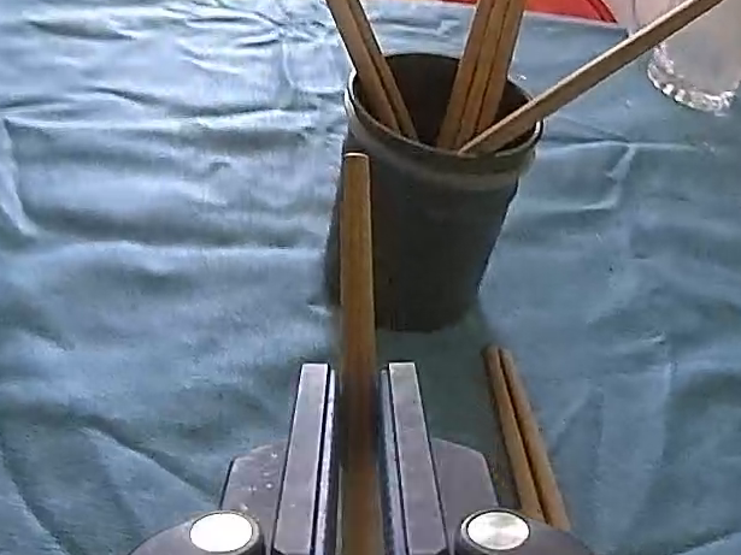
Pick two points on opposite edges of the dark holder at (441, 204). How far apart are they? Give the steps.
Physical size ~ 12.4 cm
Edges: (433, 330), (446, 57)
Size in pixels = sqrt((446 - 433)**2 + (330 - 57)**2) = 273 px
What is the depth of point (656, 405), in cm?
31.5
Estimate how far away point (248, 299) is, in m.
0.334
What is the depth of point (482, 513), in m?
0.080
